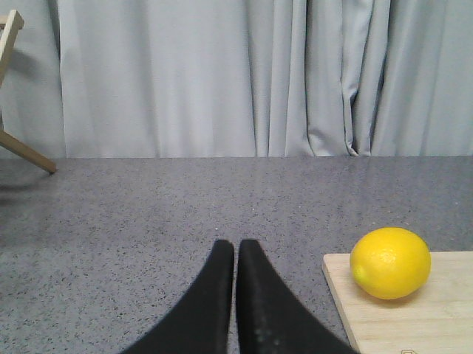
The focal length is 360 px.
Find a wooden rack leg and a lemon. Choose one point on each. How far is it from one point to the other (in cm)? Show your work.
Wooden rack leg: pixel (10, 143), depth ≈ 53.5 cm
Lemon: pixel (389, 258), depth ≈ 33.9 cm
Offset across the image ≈ 48.4 cm
Depth offset = 53.5 - 33.9 = 19.6 cm
Distance = √(offset across the image² + depth offset²) = √(48.4² + 19.6²) = 52.2 cm
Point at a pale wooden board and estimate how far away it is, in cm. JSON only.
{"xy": [431, 321], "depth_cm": 34.1}
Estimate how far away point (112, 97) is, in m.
0.68
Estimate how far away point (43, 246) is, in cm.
47.1
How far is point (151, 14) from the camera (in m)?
0.63
